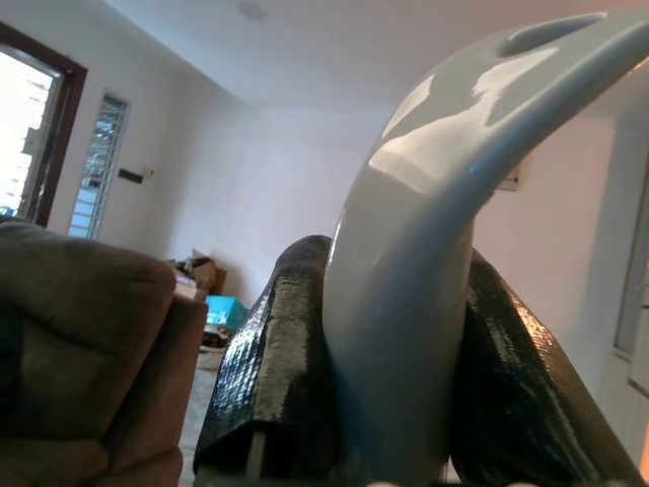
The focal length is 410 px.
the point at (65, 409) camera distance	86.1 cm.
depth of the point at (123, 319)	92.7 cm.
the point at (65, 409) ↔ the point at (365, 412) distance	102.8 cm.
